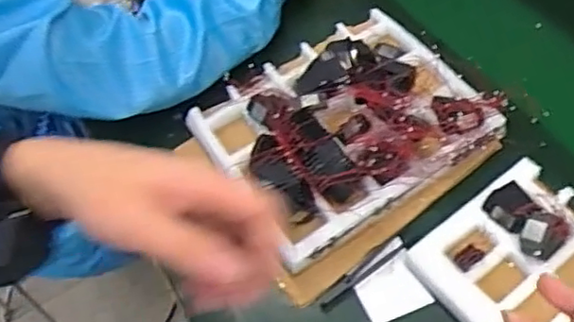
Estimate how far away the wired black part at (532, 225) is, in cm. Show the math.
Edge pixels: (499, 187), (558, 250)
True size ≈ 7.4 cm
Apparent size = √((558 − 499)² + (250 − 187)²) = 86 px
Focal length ≈ 610 px
Depth = focal length × true size / apparent size = 610 × 7.4 / 86 = 52.5 cm
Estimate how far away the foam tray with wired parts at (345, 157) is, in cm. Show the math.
Edge pixels: (283, 257), (502, 110)
True size ≈ 26.0 cm
Apparent size = √((502 − 283)² + (257 − 110)²) = 264 px
Depth = focal length × true size / apparent size = 610 × 26.0 / 264 = 60.1 cm
